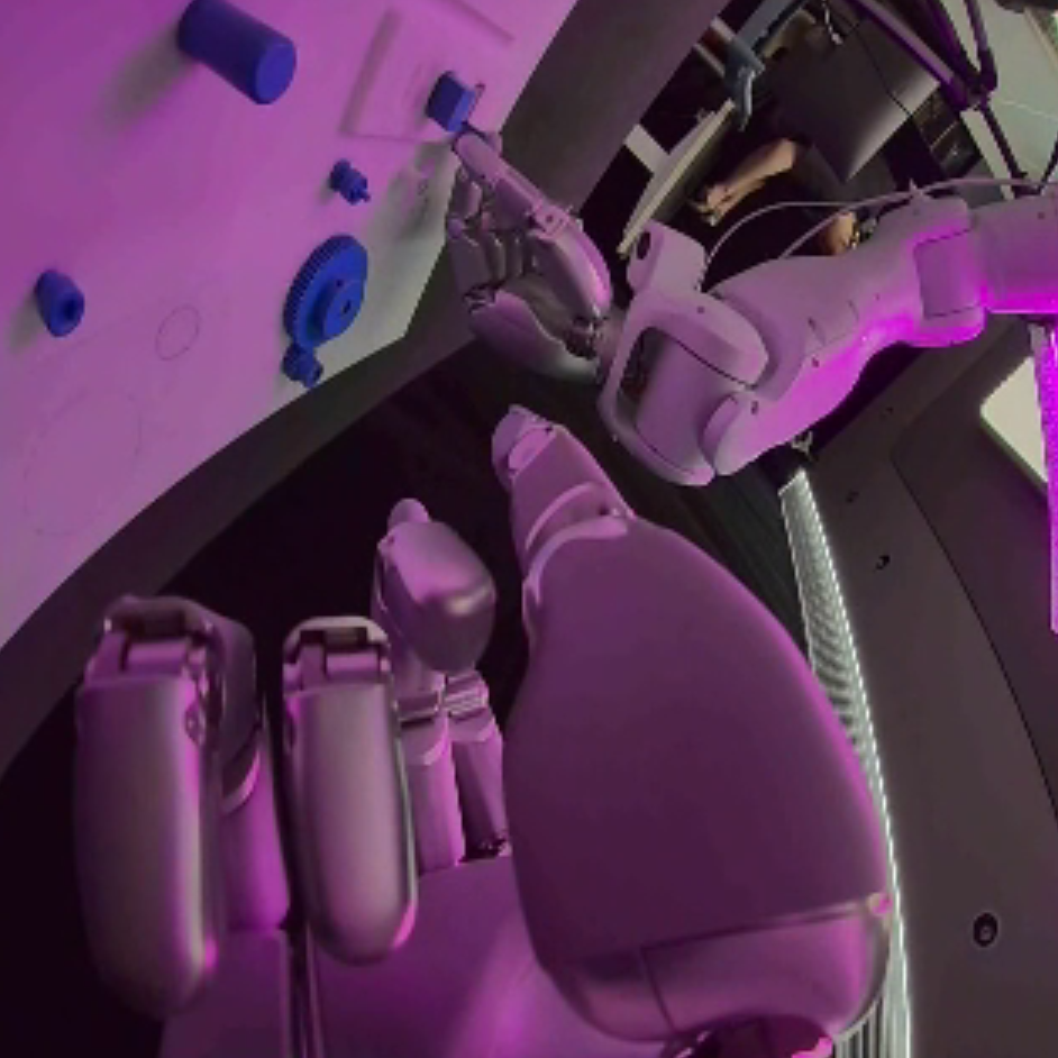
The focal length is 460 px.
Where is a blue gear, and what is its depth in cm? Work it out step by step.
Position in the image: (331, 294)
Opposite edges: (286, 376), (354, 241)
Size in the image = sqrt((354 - 286)^2 + (376 - 241)^2) = 151 px
Actual size: about 7.8 cm
Distance = focal length * actual size / size in the image = 460 * 7.8 / 151 = 23.8 cm
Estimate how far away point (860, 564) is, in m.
1.848
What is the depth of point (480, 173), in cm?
22.8
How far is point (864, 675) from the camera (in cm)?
153.5
